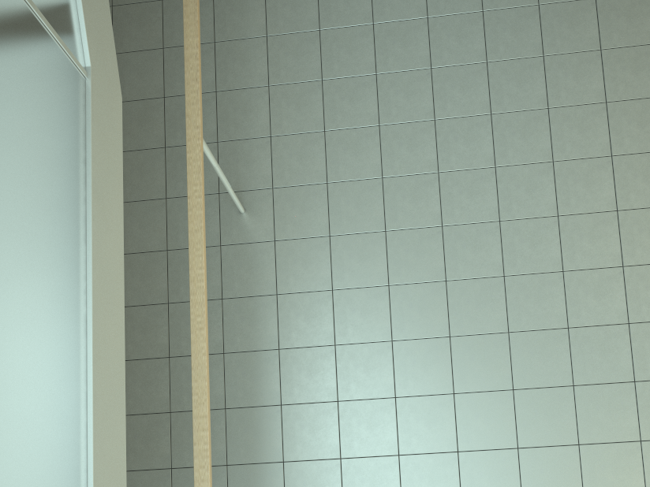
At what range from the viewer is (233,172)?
4.26 metres

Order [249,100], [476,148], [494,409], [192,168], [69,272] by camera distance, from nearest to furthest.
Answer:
1. [69,272]
2. [192,168]
3. [494,409]
4. [476,148]
5. [249,100]

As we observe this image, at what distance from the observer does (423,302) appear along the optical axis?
381cm

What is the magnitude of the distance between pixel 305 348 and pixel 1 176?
2.15 metres

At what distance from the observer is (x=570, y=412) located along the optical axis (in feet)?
11.4

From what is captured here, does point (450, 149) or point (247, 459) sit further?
point (450, 149)

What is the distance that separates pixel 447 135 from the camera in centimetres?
416

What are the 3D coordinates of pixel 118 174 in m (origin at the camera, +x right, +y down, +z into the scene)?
(-0.76, -0.24, 2.66)

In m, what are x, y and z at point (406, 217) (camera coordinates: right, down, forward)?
(0.47, -0.14, 4.01)

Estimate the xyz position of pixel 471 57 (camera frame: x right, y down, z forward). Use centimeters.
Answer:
(86, -105, 432)

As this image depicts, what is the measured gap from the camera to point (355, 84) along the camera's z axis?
172 inches

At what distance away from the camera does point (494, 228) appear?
3.92 metres

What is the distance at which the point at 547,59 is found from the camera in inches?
167

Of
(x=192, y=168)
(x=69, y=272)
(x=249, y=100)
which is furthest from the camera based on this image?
(x=249, y=100)

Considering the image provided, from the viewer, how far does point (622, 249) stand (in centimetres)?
377

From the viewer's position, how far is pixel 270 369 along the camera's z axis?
3782mm

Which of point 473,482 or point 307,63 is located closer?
point 473,482

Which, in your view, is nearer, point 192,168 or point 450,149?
point 192,168

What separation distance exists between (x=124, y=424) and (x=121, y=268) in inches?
22.5

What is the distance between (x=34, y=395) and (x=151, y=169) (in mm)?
2641

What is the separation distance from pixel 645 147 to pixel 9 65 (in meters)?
3.26

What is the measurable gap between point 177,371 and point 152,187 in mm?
1138

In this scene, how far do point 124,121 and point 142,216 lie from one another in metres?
0.62
